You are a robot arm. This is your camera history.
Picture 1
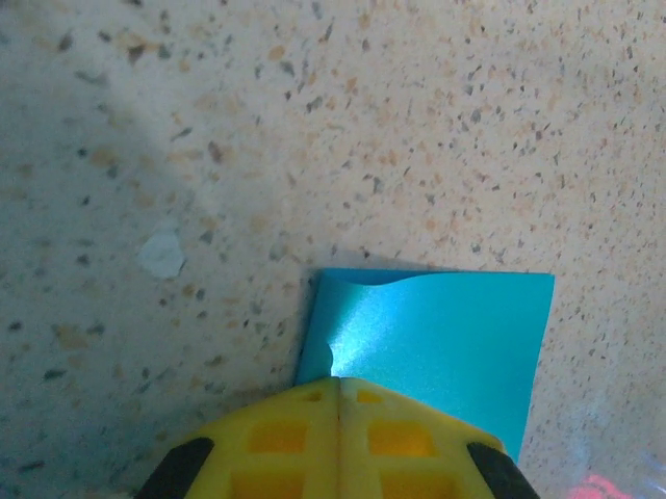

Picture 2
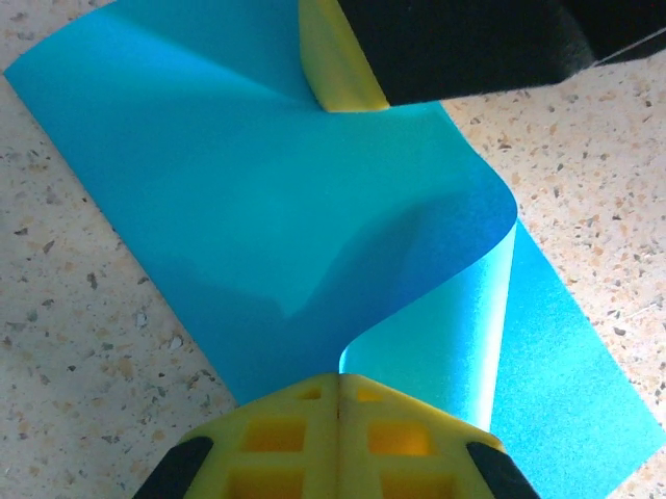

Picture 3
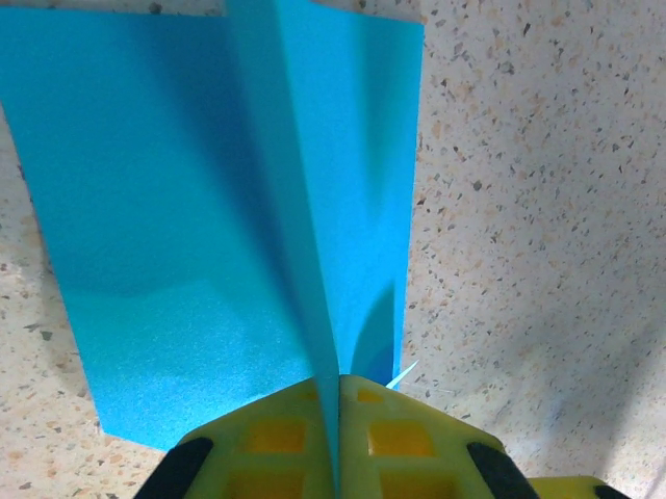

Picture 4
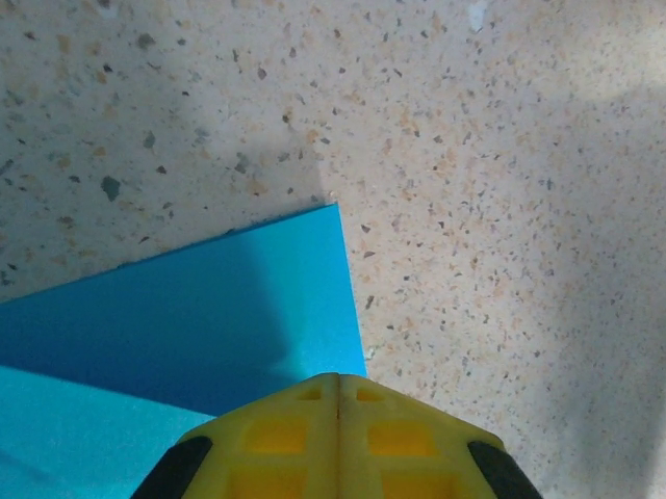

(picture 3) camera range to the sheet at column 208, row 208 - 0.095 m
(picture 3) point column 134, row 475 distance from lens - 0.119 m
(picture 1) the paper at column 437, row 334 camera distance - 0.107 m
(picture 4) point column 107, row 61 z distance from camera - 0.075 m
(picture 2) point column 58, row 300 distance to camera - 0.105 m
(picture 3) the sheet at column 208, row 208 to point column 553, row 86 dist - 0.118 m
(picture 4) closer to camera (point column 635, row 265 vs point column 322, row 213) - point column 322, row 213
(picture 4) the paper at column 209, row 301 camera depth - 0.089 m
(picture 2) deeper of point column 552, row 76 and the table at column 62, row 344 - the table at column 62, row 344
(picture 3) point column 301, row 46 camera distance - 0.090 m
